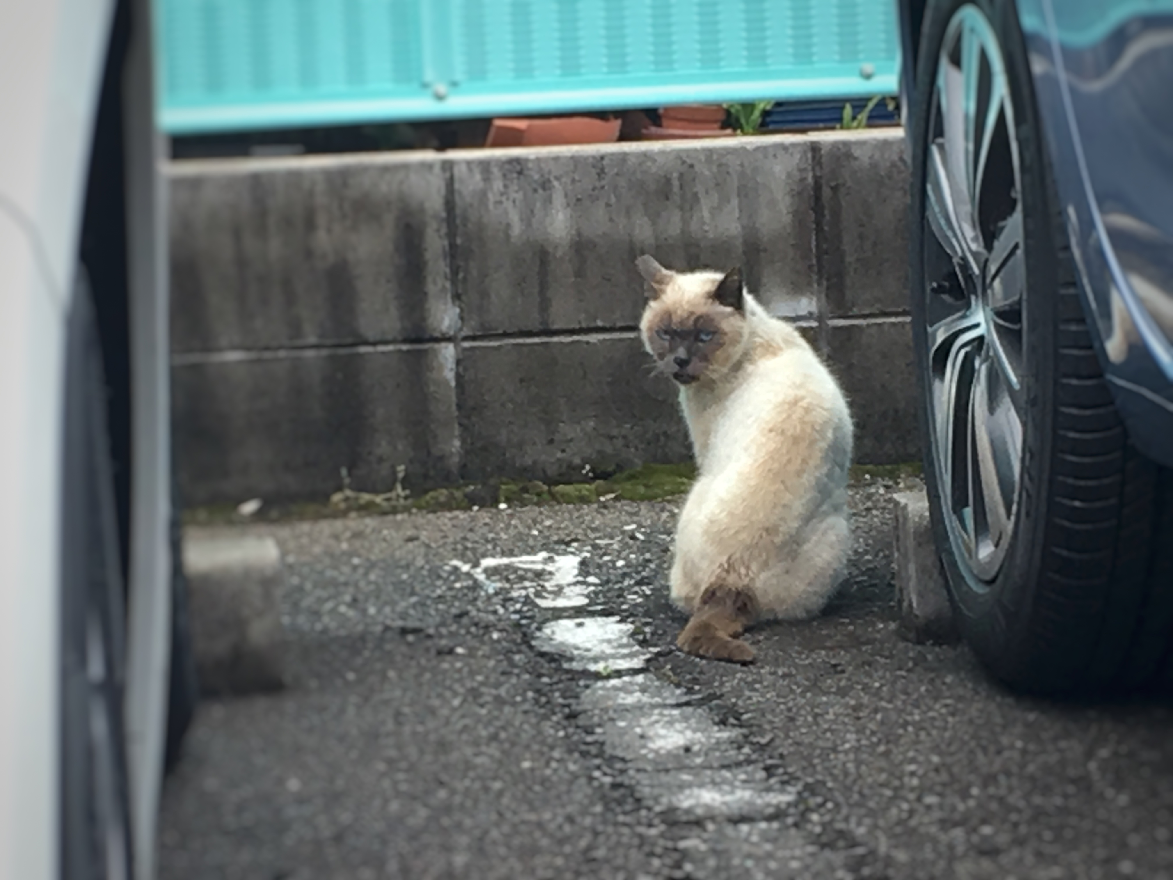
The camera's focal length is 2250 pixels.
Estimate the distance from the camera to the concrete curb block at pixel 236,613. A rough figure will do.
Somewhere near 1.9 meters.
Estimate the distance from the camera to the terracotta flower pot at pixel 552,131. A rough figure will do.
Somewhere near 2.7 meters.
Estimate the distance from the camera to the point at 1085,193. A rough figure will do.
Somewhere near 2.0 meters.
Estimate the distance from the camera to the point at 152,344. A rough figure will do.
Somewhere near 1.8 meters.
